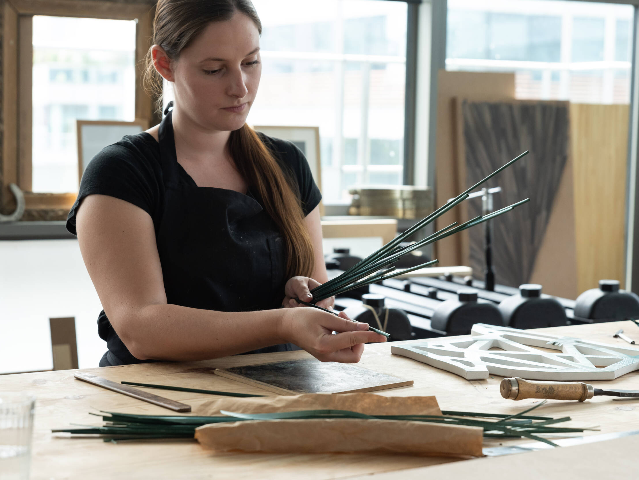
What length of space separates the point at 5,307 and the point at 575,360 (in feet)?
9.81

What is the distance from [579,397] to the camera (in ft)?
3.83

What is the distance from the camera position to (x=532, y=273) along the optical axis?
4580 millimetres

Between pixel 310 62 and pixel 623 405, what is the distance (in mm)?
3425

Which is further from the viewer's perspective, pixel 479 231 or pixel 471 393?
pixel 479 231

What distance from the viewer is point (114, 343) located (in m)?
1.67

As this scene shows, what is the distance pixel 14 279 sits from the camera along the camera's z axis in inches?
142

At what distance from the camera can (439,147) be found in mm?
4394

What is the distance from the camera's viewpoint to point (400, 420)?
0.95m

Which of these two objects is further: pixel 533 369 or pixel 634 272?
pixel 634 272

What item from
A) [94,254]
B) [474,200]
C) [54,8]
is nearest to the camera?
[94,254]

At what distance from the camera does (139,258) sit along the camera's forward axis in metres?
1.48

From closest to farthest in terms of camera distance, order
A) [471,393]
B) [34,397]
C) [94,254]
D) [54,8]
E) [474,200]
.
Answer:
[34,397]
[471,393]
[94,254]
[54,8]
[474,200]

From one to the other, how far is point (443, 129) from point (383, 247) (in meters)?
3.10

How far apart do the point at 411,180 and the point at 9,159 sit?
2328 millimetres

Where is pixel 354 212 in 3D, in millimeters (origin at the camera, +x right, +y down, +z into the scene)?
(212, -167, 4340)

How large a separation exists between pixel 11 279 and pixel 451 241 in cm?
246

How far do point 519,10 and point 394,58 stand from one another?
0.95 metres

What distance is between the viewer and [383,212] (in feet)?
14.0

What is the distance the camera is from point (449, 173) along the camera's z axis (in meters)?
4.41

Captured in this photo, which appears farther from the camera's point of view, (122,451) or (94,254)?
(94,254)

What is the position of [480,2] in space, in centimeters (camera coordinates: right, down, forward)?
(101, -149, 456)

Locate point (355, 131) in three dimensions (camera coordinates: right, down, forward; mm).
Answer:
(220, -661, 4437)
